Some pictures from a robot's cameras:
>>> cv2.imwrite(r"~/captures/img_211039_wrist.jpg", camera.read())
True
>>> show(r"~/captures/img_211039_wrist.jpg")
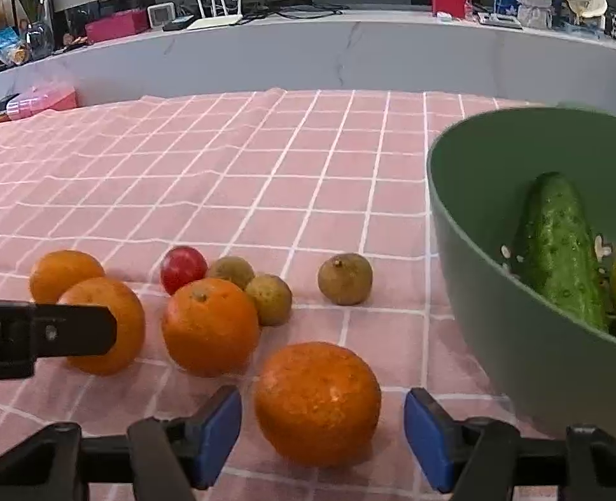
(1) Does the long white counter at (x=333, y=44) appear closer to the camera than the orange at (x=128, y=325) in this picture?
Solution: No.
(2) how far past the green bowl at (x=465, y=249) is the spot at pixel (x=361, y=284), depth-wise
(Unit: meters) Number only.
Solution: 0.09
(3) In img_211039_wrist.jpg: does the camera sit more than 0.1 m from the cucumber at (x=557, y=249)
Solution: Yes.
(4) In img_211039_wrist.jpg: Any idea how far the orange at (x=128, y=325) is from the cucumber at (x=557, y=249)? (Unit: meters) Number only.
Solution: 0.20
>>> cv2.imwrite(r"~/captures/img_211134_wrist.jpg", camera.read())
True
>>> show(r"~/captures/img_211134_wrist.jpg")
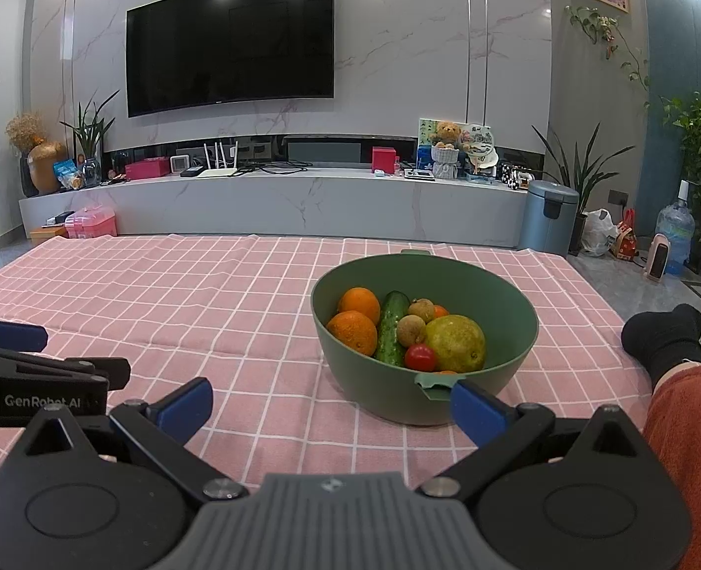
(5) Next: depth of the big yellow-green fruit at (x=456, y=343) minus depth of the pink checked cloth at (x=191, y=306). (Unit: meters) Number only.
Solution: -0.14
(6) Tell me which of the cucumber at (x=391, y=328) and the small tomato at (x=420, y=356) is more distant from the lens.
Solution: cucumber
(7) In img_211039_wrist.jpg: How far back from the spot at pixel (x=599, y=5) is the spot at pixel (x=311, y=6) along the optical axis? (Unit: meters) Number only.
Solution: 0.37
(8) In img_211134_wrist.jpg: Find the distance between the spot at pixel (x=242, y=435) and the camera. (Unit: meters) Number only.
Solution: 0.27
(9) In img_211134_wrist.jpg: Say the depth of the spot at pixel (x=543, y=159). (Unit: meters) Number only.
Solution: 1.83
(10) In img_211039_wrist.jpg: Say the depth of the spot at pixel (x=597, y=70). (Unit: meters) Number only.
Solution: 1.35
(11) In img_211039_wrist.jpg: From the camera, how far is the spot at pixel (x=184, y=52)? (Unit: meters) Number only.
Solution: 1.67
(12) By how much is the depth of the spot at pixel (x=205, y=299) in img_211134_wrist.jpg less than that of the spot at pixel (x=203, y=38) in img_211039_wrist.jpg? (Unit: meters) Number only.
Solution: 1.16
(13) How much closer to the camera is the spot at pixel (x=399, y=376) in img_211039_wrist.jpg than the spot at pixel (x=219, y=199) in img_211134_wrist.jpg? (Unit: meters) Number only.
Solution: 1.59
